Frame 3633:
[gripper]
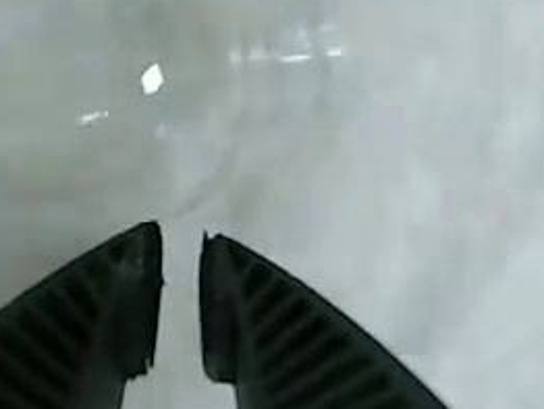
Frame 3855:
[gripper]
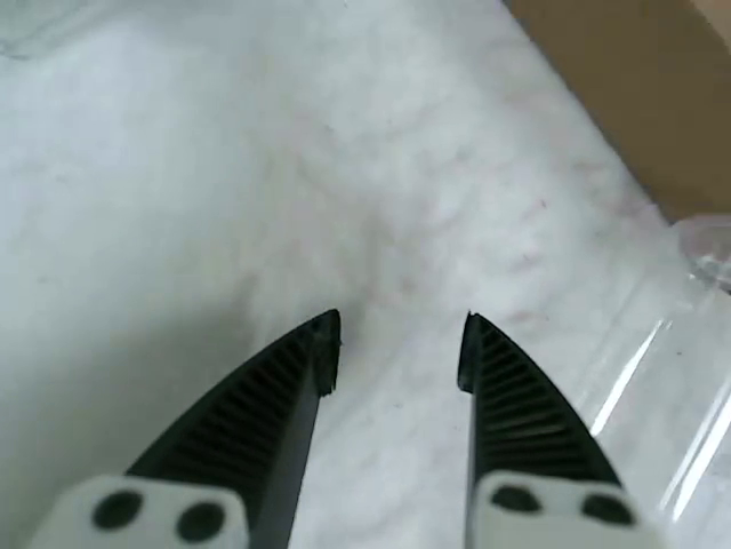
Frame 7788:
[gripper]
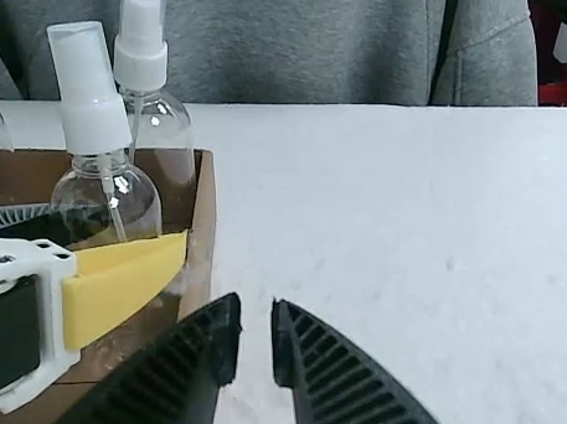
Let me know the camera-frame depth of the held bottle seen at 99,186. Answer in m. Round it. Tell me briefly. 0.23 m from the camera.
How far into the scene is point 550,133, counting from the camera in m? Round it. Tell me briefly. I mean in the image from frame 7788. I'd estimate 0.49 m.
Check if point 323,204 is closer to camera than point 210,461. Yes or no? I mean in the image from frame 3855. No.
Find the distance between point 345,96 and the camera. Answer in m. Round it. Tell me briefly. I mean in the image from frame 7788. It's roughly 0.54 m from the lens.
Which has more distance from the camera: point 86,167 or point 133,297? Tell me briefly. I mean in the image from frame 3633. Point 86,167 is farther.
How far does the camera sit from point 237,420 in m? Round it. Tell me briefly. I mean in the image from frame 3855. The depth is 0.10 m.
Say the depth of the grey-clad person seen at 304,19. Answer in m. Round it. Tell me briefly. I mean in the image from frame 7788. It's about 0.49 m away.
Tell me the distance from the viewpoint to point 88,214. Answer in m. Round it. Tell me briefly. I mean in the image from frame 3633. Maybe 0.16 m.
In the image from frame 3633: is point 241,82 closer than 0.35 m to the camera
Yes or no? Yes.
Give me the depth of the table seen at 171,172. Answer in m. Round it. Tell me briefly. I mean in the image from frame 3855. Approximately 0.16 m.
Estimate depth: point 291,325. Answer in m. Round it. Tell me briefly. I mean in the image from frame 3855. Roughly 0.15 m.
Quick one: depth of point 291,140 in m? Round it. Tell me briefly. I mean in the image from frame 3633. 0.16 m from the camera.
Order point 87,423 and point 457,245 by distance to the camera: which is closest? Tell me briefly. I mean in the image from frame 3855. Point 87,423, I think.
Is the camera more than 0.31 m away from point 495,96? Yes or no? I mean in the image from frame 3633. No.
